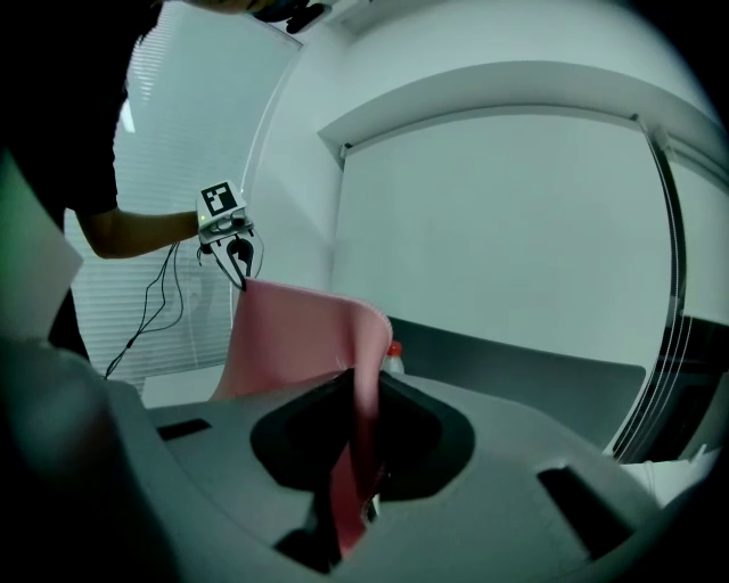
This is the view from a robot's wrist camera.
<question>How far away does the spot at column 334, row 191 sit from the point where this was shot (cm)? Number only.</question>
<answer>80.7</answer>
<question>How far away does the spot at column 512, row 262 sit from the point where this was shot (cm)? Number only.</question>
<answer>38.0</answer>
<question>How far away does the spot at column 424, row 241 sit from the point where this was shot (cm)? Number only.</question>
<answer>53.7</answer>
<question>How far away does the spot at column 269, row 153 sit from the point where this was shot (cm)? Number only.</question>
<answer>53.4</answer>
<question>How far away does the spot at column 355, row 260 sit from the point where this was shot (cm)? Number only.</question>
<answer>71.3</answer>
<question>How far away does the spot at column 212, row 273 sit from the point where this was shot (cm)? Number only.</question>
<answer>47.8</answer>
